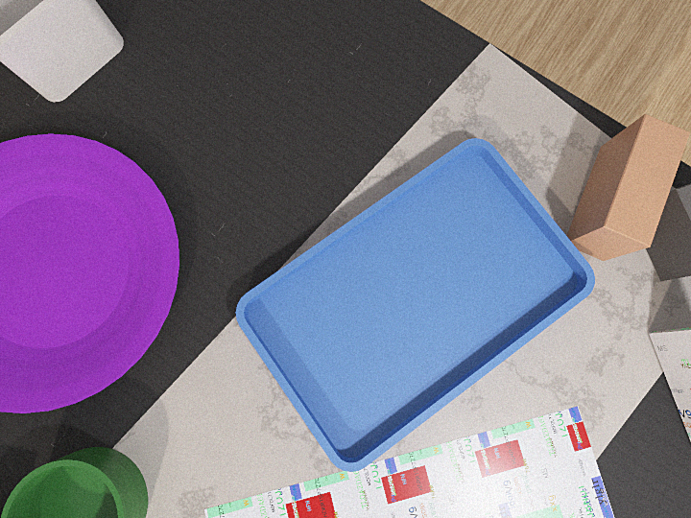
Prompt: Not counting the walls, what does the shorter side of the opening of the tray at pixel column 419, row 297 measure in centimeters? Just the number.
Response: 14

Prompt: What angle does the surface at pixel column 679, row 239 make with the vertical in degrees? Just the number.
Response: 0

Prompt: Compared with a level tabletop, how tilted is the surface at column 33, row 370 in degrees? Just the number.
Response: 21

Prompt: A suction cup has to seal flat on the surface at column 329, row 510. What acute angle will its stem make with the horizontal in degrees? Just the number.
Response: 90

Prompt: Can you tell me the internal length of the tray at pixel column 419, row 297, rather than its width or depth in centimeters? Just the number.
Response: 23

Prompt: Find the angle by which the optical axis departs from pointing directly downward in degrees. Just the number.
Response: 10

